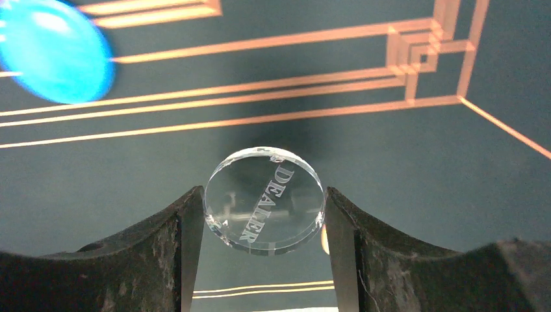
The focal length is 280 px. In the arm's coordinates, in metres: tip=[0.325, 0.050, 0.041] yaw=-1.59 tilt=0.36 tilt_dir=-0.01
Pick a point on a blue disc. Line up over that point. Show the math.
Blue disc: at (54, 48)
Where the gripper would land: (267, 193)
Error right in the picture ≈ -0.100 m
Error up in the picture ≈ 0.072 m
Picture right, in the arm's axes = (cos(yaw), sin(yaw)) = (cos(-1.59), sin(-1.59)) = (-0.019, -1.000)
Picture up, in the arm's axes = (-sin(yaw), cos(yaw)) = (1.000, -0.019)
Move = error right * picture right + error up * picture up = -0.100 * (-0.019, -1.000) + 0.072 * (1.000, -0.019) = (0.074, 0.099) m
Goal = tip + move = (0.325, 0.050) + (0.074, 0.099) = (0.399, 0.149) m
Distance to move = sqrt(0.074^2 + 0.099^2) = 0.124 m
Lined up before the move (within 0.02 m)? 0.124 >= 0.02, so no
